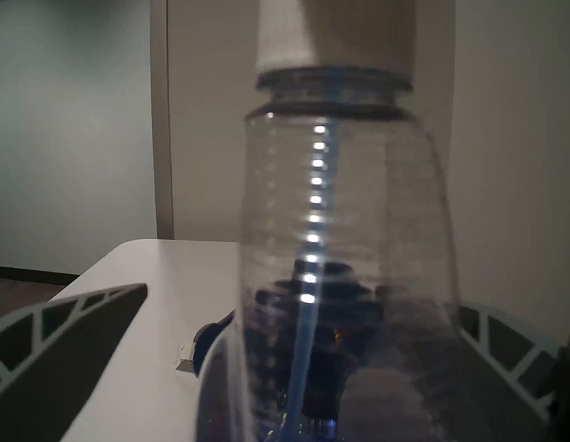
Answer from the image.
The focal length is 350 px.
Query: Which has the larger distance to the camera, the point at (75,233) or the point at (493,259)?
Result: point at (75,233)
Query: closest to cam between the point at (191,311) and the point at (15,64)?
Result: point at (191,311)
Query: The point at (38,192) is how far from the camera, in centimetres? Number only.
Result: 238.4
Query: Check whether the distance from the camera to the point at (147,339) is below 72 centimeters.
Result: Yes
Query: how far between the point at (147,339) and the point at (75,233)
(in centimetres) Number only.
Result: 254.4
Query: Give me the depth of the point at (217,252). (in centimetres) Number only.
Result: 58.8
